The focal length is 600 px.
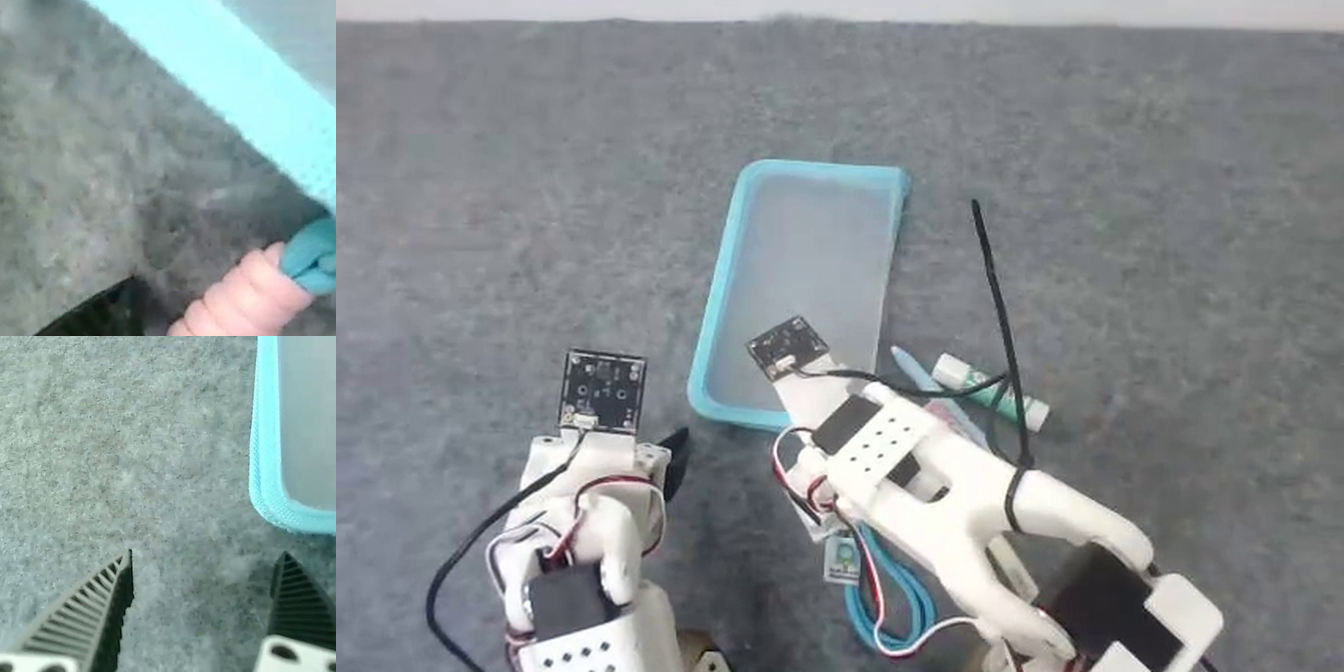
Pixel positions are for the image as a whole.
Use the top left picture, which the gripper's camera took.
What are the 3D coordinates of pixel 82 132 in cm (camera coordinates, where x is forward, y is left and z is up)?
(10.8, 1.5, 0.6)

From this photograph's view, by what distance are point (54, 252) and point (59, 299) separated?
11 mm

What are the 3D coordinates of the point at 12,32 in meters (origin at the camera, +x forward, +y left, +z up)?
(0.103, 0.026, 0.022)

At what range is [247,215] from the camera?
112mm

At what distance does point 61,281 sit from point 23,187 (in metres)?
0.02

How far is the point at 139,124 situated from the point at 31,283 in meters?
0.04

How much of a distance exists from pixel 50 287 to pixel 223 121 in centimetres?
4.8

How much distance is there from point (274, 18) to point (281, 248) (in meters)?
0.04

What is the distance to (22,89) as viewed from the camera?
10.6 cm

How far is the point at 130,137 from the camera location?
0.11 meters

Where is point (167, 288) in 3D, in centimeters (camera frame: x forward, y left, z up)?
(11.8, 0.0, -2.4)

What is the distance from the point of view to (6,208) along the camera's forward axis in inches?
4.50

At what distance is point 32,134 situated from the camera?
0.11m

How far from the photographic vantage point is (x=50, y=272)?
0.389 feet

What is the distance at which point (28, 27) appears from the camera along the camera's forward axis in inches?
4.03

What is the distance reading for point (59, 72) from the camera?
0.343 feet

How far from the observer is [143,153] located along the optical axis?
10.9cm
